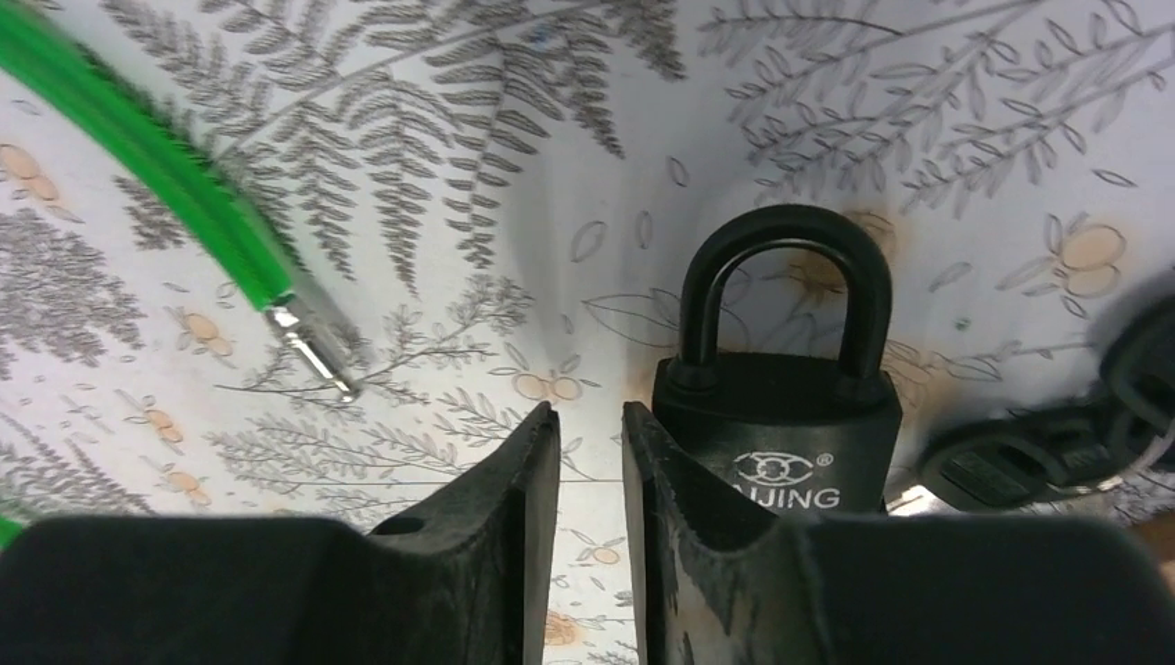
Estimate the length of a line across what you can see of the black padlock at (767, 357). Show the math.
Physical span ≈ 4.2 cm
Opposite edges: (676, 356), (882, 359)
Span in the image = √((882 - 676)² + (359 - 356)²) = 206 px
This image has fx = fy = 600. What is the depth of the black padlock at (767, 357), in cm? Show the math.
Distance from the camera = focal length × physical span / span in the image = 600 × 4.2 / 206 = 12.2 cm
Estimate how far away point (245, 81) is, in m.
0.131
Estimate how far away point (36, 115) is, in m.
0.148
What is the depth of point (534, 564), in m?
0.094
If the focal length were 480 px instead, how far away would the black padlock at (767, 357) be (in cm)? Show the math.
Distance from the camera = focal length × physical span / span in the image = 480 × 4.2 / 206 = 9.8 cm
